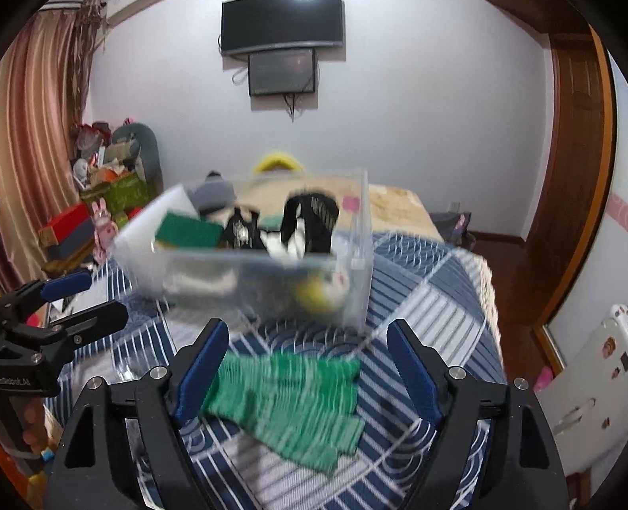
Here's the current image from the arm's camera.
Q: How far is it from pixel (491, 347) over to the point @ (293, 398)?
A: 17.0 centimetres
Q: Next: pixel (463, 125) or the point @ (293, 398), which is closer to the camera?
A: the point @ (293, 398)
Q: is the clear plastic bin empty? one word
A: No
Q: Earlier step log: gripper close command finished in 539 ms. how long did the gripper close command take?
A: It took 539 ms.
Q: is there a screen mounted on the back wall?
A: Yes, up high.
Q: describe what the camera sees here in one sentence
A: A gripper's black jaws with blue pads reach toward a striped green cloth on a blue and white patterned table covering, with a clear plastic bin of assorted items behind it.
